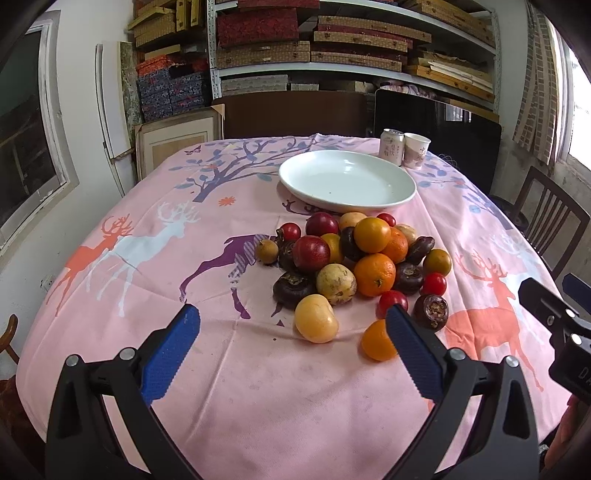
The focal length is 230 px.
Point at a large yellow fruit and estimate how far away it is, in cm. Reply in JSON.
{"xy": [317, 324], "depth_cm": 17.7}
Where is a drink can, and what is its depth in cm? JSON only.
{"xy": [392, 139], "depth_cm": 47.7}
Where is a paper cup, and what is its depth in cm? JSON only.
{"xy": [415, 144], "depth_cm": 46.7}
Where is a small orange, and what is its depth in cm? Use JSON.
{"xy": [374, 272], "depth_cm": 21.2}
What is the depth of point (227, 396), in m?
0.15
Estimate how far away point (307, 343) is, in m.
0.19
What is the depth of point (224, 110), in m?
1.12
